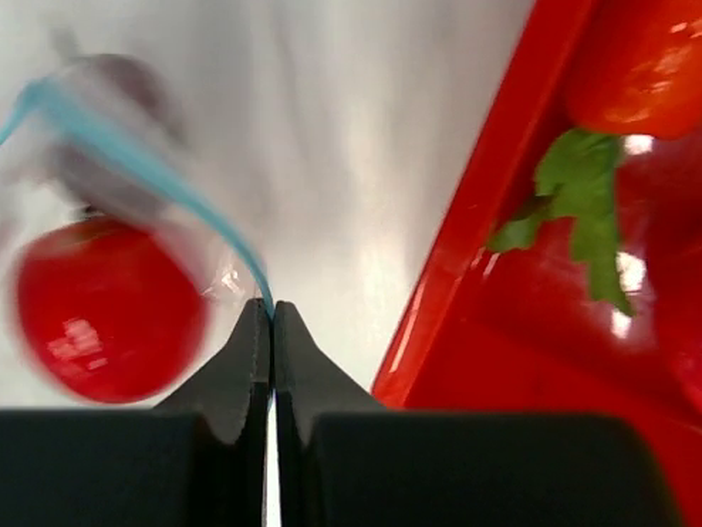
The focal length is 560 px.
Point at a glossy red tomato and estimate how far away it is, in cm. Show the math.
Position in the image: (110, 313)
Edges: (40, 239), (171, 381)
Apparent size = √((171 - 40)² + (381 - 239)²) = 193 px
Physical size ≈ 7.2 cm
Distance from the camera = focal length × physical size / apparent size = 560 × 7.2 / 193 = 20.9 cm
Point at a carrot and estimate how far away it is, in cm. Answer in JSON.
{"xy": [647, 73], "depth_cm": 16.2}
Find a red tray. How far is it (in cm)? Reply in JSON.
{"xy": [502, 334], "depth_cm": 25.1}
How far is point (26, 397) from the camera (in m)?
0.452
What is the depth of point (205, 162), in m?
0.297
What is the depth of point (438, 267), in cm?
17.6
